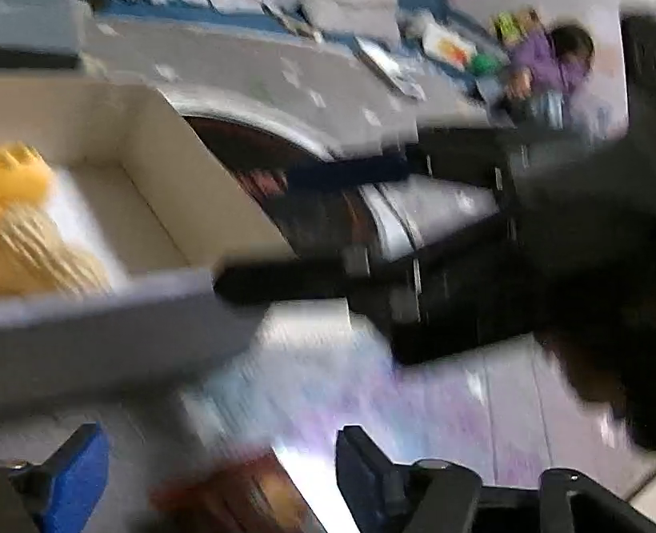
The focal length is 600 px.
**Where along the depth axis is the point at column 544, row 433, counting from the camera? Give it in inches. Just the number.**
14.6

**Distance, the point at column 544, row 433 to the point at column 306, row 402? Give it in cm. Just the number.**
17.7

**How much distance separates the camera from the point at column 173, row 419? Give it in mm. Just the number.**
255

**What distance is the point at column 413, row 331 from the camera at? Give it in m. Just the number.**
0.176

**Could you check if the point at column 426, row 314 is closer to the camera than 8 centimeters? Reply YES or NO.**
NO

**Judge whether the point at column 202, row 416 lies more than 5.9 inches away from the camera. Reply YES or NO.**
YES

